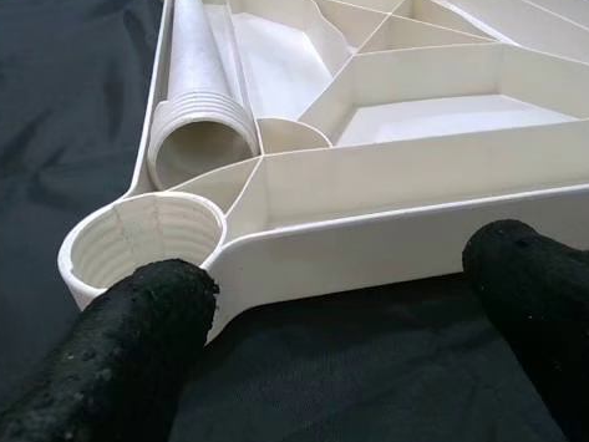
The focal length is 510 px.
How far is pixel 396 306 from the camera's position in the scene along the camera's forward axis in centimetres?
18.5

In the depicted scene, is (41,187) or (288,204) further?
(41,187)

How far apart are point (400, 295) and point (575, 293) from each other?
121 millimetres

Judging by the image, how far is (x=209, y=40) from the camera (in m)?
0.34

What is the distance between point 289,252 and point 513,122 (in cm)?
19.2

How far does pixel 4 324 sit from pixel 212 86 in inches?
5.23

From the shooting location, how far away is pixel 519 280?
83 millimetres

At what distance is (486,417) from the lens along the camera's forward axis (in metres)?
0.15

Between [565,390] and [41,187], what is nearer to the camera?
[565,390]

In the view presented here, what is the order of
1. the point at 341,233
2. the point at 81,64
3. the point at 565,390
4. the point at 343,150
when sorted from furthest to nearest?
the point at 81,64 > the point at 343,150 > the point at 341,233 > the point at 565,390

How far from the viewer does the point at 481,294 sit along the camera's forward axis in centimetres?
9.8

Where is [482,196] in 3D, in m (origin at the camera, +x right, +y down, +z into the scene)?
(0.083, -0.011, 0.218)

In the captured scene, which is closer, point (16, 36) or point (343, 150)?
point (343, 150)

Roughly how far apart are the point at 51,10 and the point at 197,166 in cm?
44.0

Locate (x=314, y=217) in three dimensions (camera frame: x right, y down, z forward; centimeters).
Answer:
(0.9, -0.2, 21.5)

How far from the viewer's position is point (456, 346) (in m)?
0.17

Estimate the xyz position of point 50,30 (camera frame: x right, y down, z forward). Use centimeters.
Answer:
(-22.8, -17.9, 49.0)

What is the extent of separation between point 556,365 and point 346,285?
0.366ft

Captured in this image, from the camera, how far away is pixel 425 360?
16.6 cm

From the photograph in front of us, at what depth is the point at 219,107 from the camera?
21.7 cm

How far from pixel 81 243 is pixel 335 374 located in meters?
0.09

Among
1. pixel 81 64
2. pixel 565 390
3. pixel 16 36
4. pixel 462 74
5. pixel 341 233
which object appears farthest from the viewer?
pixel 16 36

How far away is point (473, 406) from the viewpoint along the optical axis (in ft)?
0.49
